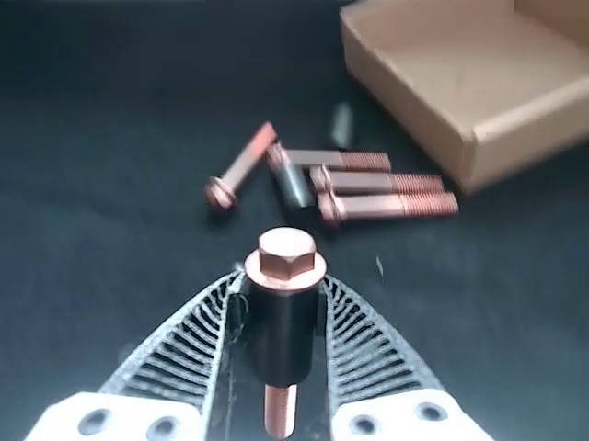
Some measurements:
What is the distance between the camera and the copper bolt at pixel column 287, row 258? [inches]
The estimated depth of the copper bolt at pixel column 287, row 258 from the camera is 4.4 in.
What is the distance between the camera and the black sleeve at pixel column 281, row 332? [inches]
The estimated depth of the black sleeve at pixel column 281, row 332 from the camera is 4.7 in.
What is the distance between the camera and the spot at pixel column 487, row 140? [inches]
The estimated depth of the spot at pixel column 487, row 140 from the camera is 8.6 in.
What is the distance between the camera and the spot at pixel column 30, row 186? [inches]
The estimated depth of the spot at pixel column 30, row 186 from the camera is 12.5 in.
